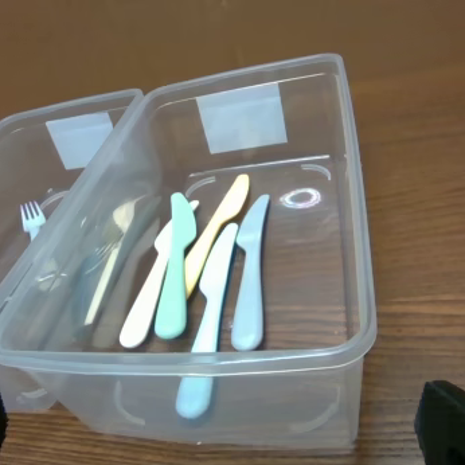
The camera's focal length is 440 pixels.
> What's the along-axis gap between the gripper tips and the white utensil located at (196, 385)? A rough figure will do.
7 centimetres
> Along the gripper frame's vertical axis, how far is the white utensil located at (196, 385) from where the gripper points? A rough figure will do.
down: 6 centimetres
